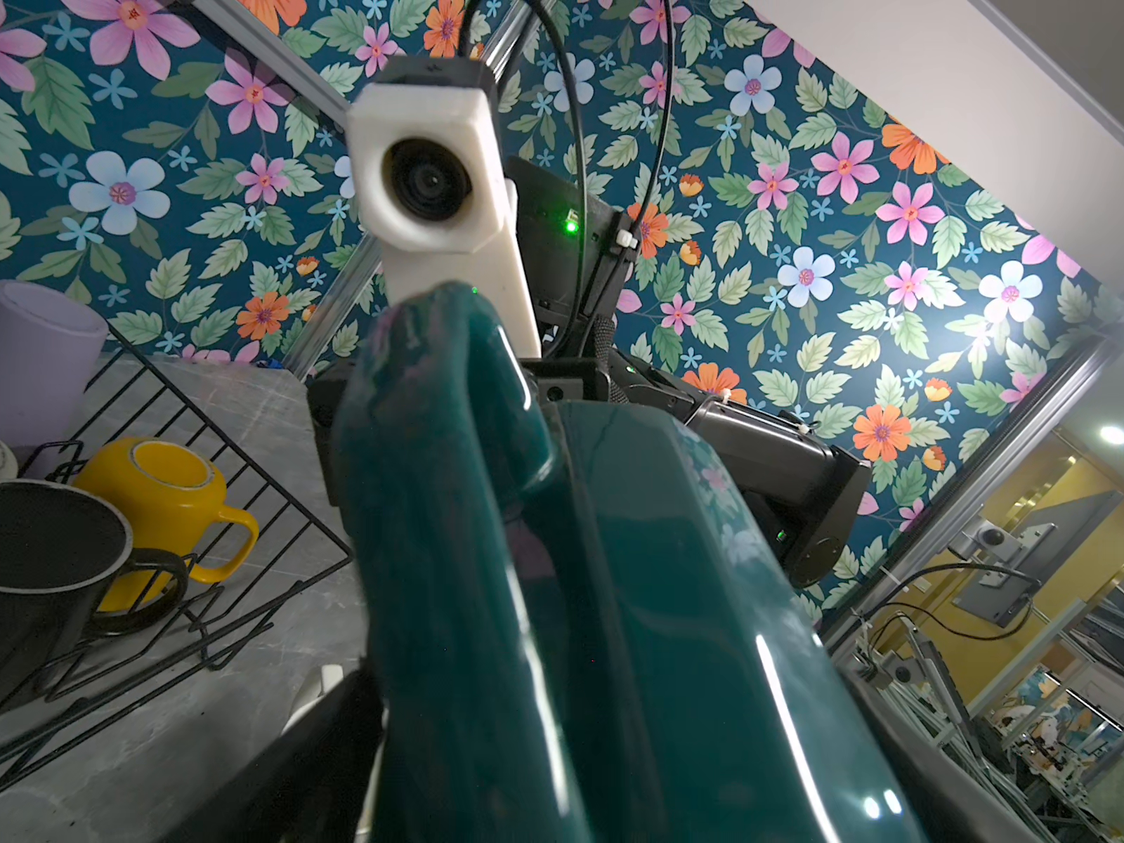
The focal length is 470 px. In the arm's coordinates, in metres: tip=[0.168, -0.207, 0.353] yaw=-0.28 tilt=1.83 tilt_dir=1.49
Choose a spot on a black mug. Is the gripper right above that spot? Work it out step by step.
Black mug: pixel (51, 534)
Where the gripper would land: below the picture
Offset right in the picture ≈ -0.225 m
Offset up in the picture ≈ 0.170 m
Picture right, in the arm's axes = (cos(yaw), sin(yaw)) = (cos(-0.28), sin(-0.28)) = (0.961, -0.276)
Picture up, in the arm's axes = (-sin(yaw), cos(yaw)) = (0.276, 0.961)
Move = offset right × picture right + offset up × picture up = -0.225 × (0.961, -0.276) + 0.170 × (0.276, 0.961) = (-0.169, 0.225) m
Target = tip + move = (0.168, -0.207) + (-0.169, 0.225) = (-0.001, 0.018) m
Distance to move = √((-0.169)² + 0.225²) = 0.281 m
Lined up (within 0.02 m)? 0.281 ≥ 0.02, so no
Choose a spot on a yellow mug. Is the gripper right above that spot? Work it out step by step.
Yellow mug: pixel (168, 489)
Where the gripper would land: below the picture
Offset right in the picture ≈ -0.225 m
Offset up in the picture ≈ 0.239 m
Picture right, in the arm's axes = (cos(yaw), sin(yaw)) = (cos(-0.28), sin(-0.28)) = (0.961, -0.276)
Picture up, in the arm's axes = (-sin(yaw), cos(yaw)) = (0.276, 0.961)
Move = offset right × picture right + offset up × picture up = -0.225 × (0.961, -0.276) + 0.239 × (0.276, 0.961) = (-0.150, 0.292) m
Target = tip + move = (0.168, -0.207) + (-0.150, 0.292) = (0.018, 0.085) m
Distance to move = √((-0.150)² + 0.292²) = 0.328 m
Lined up (within 0.02 m)? 0.328 ≥ 0.02, so no
